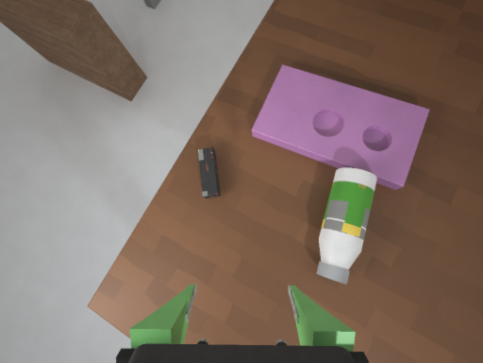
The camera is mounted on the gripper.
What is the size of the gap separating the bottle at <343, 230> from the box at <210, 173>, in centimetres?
12.1 centimeters
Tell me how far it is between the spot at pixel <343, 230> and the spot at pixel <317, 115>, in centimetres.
14.5 centimeters
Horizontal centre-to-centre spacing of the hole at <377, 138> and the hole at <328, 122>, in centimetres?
5.7 centimeters
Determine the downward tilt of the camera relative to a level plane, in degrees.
74 deg
